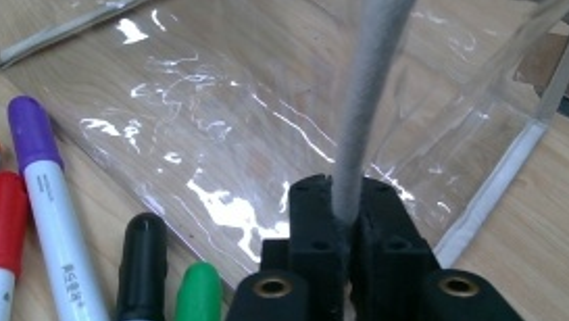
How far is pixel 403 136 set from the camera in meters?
0.243

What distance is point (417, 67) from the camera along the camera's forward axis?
0.933 feet

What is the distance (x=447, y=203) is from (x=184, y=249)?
0.407 feet

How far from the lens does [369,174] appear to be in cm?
22.2

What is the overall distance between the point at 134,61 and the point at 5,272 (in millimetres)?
140

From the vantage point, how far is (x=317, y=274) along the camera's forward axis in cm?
7.5

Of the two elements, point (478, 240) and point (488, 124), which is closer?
point (478, 240)

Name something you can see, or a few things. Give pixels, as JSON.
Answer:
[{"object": "matt whitish cloth-like edging", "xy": [372, 88]}]

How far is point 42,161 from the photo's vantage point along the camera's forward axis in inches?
7.59

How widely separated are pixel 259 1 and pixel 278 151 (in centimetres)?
13.9

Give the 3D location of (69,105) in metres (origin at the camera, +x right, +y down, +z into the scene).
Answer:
(-0.109, -0.028, 0.236)

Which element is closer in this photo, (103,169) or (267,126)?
(103,169)

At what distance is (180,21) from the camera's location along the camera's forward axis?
29.2 cm

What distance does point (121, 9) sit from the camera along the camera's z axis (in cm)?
29.6

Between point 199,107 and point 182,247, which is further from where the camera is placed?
point 199,107

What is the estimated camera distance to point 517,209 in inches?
8.53

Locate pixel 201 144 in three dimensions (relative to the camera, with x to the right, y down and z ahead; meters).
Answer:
(-0.041, -0.007, 0.226)

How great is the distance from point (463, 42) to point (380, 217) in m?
0.261
